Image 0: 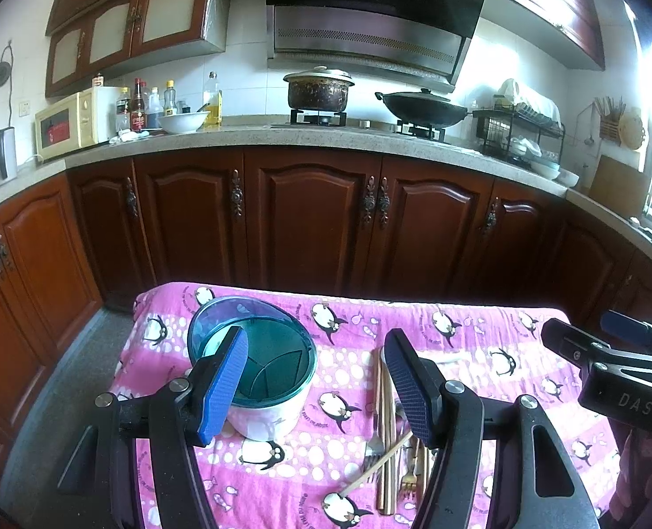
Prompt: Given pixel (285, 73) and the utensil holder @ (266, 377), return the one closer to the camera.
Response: the utensil holder @ (266, 377)

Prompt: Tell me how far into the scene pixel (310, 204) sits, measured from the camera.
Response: about 80.3 centimeters

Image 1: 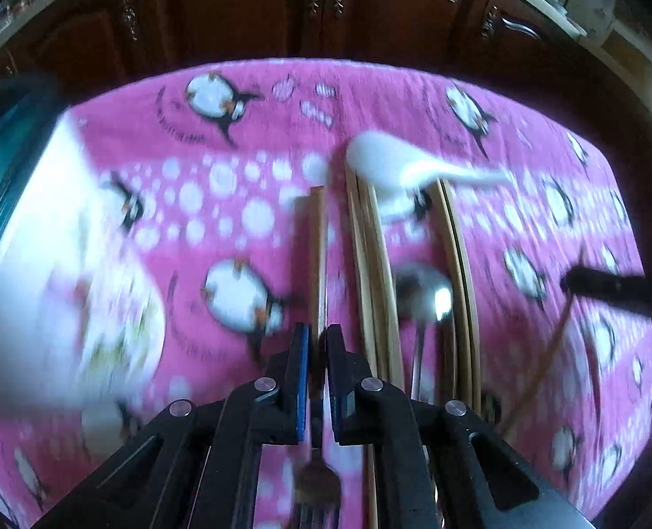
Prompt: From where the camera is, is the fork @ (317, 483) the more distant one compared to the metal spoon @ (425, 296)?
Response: no

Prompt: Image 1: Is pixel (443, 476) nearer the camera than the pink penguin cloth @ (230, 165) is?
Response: yes

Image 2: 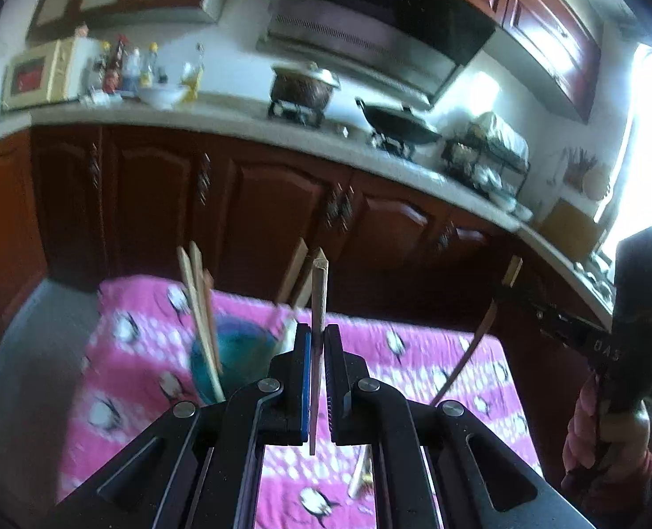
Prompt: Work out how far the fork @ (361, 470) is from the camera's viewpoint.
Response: about 29.8 centimeters

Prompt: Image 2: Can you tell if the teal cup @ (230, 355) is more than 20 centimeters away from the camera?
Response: yes

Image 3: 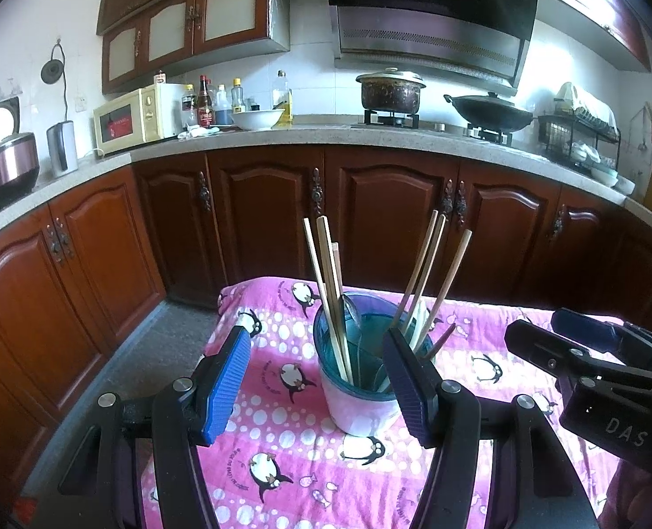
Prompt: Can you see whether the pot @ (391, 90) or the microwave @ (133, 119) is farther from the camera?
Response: the microwave

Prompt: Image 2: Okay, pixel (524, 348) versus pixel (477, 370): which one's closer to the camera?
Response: pixel (477, 370)

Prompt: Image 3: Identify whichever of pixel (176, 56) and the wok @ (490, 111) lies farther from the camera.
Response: pixel (176, 56)

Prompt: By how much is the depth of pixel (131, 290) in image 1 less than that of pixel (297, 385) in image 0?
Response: 13.5 centimeters

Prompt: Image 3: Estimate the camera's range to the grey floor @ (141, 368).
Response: about 87.4 centimeters

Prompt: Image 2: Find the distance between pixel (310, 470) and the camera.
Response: about 28.1 centimeters

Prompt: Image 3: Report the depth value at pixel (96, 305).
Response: about 75.4 centimeters

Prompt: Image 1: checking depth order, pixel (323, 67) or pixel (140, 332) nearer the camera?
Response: pixel (140, 332)

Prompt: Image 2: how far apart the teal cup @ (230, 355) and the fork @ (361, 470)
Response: about 24.3 centimeters

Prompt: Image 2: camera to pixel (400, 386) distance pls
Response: about 44.6 centimeters

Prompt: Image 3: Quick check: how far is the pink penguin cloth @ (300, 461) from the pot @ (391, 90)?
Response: about 97.6 centimeters

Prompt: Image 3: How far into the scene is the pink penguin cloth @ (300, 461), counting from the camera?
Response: about 24.3 centimeters

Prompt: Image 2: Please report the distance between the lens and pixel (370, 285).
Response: about 103.4 centimeters

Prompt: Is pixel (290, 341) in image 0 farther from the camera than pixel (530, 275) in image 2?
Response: no

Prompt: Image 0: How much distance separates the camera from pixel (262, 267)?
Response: about 91.4 centimeters

